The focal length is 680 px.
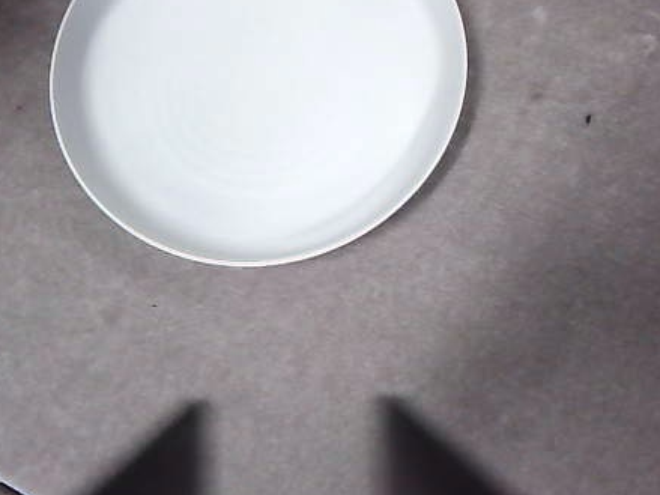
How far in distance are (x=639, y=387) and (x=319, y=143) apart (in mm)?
167

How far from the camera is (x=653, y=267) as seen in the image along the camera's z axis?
0.956ft

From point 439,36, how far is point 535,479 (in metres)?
0.19

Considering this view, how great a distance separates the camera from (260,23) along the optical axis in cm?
32.5

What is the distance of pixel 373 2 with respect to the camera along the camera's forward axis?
0.33 metres

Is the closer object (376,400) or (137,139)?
(376,400)

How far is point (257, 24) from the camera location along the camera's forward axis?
1.066ft

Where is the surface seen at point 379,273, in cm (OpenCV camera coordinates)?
(2.1, 1.1, 29.5)

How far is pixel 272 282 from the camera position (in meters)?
0.29

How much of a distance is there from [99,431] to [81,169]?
114 mm

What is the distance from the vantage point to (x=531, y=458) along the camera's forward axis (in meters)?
0.27

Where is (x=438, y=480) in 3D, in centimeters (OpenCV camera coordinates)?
(1.4, 3.1, 9.0)

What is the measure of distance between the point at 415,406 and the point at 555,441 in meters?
0.06

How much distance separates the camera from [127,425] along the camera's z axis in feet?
0.92

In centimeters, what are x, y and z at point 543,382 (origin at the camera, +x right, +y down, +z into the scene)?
(8.6, 5.5, 28.1)

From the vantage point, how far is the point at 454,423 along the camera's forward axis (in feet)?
0.91

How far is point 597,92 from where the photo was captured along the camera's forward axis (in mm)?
312

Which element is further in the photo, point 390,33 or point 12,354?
point 390,33

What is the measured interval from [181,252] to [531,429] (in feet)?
0.53

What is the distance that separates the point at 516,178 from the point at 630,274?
0.201 ft

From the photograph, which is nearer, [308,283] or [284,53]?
[308,283]
